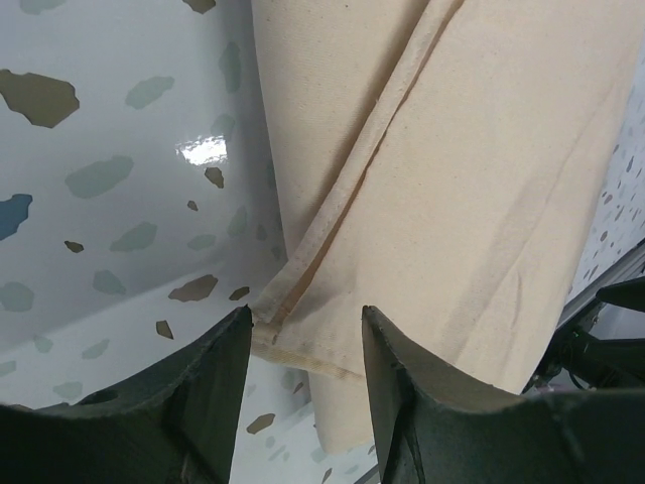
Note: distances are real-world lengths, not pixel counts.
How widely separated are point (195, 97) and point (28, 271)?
80mm

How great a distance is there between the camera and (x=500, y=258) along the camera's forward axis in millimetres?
220

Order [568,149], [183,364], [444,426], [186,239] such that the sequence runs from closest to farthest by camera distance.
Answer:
[444,426]
[183,364]
[186,239]
[568,149]

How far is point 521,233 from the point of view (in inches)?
8.89

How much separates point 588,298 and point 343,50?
61.6cm

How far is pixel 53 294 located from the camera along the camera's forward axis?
0.136 meters

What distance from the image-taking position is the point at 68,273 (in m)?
0.135

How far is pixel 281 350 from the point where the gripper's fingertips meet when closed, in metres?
0.018

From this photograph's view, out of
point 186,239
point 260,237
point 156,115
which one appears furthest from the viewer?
point 260,237

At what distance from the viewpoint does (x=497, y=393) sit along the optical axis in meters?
0.071

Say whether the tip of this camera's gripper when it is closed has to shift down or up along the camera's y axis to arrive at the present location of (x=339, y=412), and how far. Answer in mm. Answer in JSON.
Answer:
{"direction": "down", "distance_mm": 66}

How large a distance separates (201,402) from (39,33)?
106 millimetres

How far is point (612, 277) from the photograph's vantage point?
0.631 meters

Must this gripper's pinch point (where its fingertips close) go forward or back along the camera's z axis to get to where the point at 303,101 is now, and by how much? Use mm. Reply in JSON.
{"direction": "back", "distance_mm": 18}

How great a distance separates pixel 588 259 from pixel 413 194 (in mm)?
455

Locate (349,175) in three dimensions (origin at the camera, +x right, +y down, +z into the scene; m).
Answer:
(0.007, -0.025, 0.143)

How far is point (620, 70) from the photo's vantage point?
24.1 cm

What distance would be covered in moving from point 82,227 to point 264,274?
0.080 m

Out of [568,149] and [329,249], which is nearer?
[329,249]

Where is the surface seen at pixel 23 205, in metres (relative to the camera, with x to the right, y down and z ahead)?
(-0.094, -0.012, 0.119)

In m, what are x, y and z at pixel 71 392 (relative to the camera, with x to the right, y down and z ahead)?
(-0.103, 0.059, 0.156)

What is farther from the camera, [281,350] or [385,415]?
[281,350]

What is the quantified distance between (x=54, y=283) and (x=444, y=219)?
15.9 centimetres

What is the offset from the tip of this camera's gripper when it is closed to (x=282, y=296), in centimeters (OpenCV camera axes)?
(-0.9, -0.6, -0.4)

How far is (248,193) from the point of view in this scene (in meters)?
0.164

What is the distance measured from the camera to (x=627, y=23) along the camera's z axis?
0.767 feet
